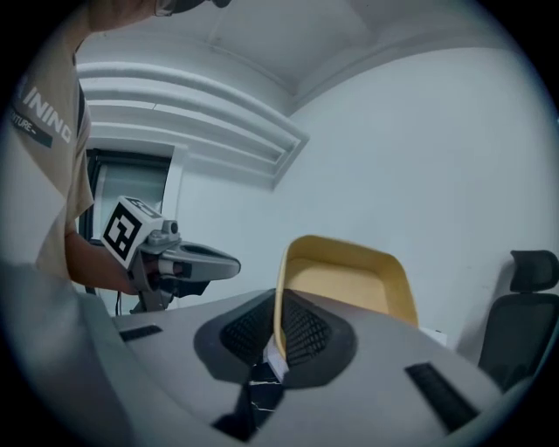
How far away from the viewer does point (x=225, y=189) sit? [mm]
The depth is 1136mm.
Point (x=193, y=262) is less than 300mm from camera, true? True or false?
true
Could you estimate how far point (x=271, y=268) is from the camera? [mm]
Close to 1345mm.
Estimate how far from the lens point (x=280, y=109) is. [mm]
Close to 1356mm.
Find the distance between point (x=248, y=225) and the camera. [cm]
The depth is 127.2cm.
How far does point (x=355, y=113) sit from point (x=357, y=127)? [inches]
Best guess: 5.3in.
